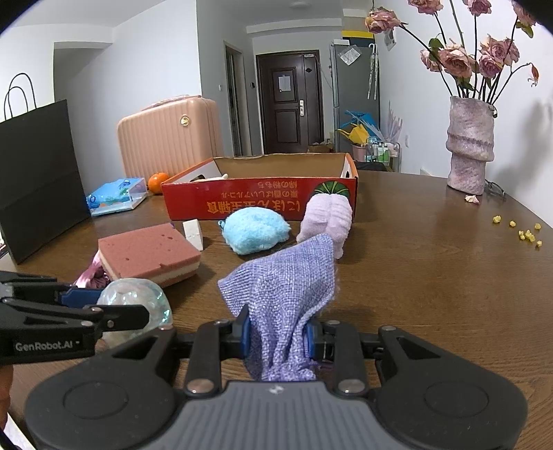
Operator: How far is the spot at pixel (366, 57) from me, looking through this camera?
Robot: around 219.5 cm
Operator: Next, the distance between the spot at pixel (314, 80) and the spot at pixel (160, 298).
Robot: around 484.0 cm
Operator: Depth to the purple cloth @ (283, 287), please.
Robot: around 12.0 cm
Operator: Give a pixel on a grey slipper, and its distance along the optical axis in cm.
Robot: no grey slipper in this image
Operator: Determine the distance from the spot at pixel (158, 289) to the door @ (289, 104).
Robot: around 482.5 cm
